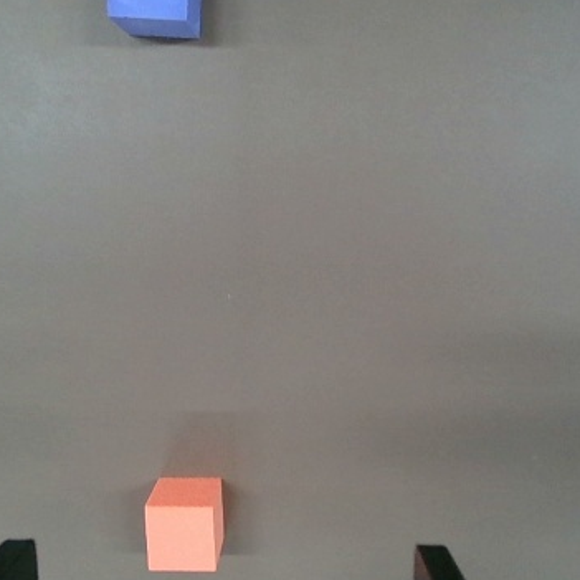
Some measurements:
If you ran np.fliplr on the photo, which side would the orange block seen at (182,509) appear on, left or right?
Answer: right
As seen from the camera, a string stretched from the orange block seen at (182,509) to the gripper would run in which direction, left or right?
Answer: right
